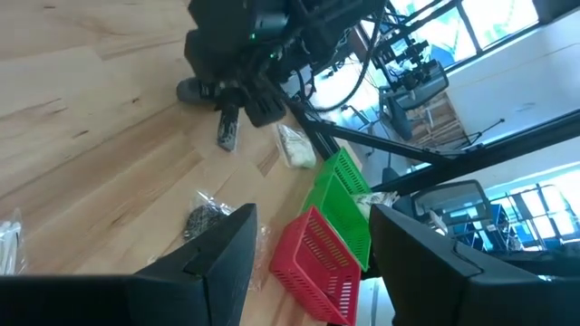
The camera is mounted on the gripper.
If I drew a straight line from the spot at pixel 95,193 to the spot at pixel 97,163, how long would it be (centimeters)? ~3.1 centimetres
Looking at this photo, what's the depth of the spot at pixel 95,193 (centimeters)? That's 26.8 centimetres.
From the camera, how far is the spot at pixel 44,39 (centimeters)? The depth is 28.5 centimetres.
